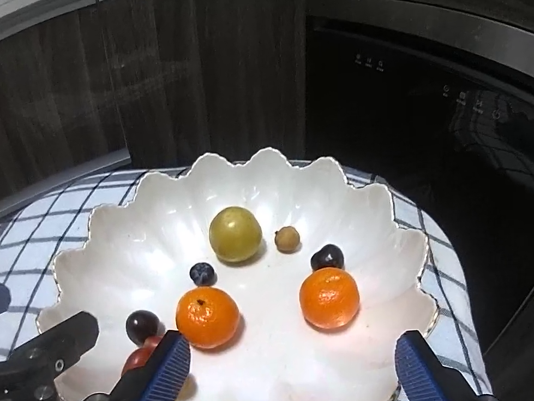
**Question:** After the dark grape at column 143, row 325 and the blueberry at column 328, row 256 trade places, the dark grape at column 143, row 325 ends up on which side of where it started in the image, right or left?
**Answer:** right

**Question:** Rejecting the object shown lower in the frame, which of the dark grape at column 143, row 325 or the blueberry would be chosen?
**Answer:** the blueberry

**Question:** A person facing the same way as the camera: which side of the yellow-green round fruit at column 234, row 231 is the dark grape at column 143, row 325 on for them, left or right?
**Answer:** left

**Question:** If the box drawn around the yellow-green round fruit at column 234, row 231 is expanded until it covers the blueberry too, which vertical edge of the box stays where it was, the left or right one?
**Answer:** left

